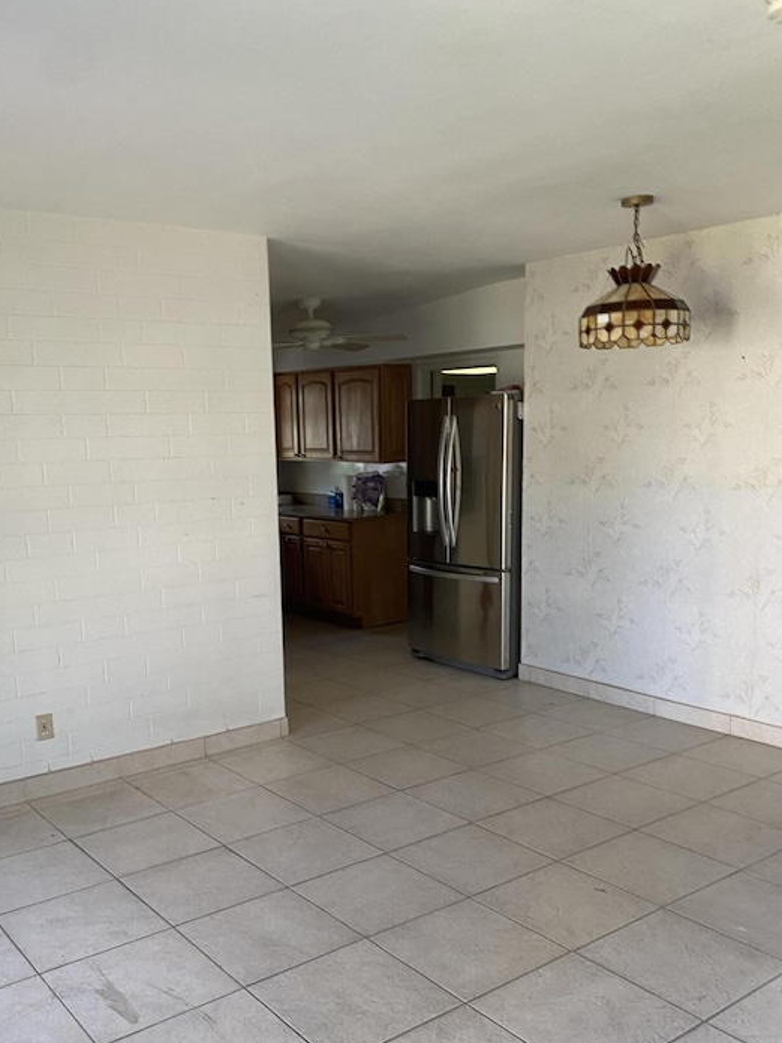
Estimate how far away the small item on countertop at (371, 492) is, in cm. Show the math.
Edges: (369, 471), (369, 514)
True span ≈ 34.4 cm
Span in the image = 514 − 471 = 43 px
Focal length ≈ 930 px
Depth = focal length × true span ÷ span in the image = 930 × 34.4 ÷ 43 = 744.0 cm
